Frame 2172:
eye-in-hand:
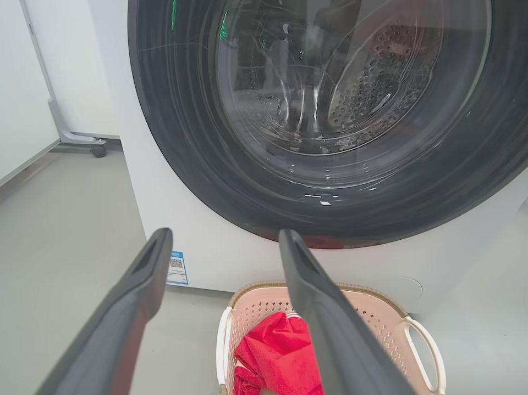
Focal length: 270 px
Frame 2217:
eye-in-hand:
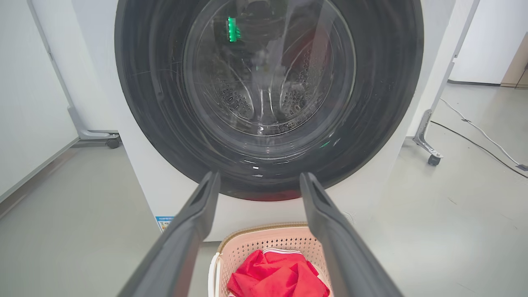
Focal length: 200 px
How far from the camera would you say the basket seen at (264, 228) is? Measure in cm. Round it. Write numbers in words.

forty-six centimetres

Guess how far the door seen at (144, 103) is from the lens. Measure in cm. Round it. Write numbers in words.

thirty-two centimetres

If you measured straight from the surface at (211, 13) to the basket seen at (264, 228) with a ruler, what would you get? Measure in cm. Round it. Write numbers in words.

forty-three centimetres

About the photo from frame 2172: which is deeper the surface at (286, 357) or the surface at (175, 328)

the surface at (175, 328)

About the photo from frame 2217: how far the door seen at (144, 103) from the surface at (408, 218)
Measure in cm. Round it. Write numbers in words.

eighty-three centimetres

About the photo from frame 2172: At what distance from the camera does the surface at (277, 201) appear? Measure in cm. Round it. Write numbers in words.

thirty-seven centimetres

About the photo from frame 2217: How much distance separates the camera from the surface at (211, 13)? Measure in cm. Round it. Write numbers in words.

thirty centimetres

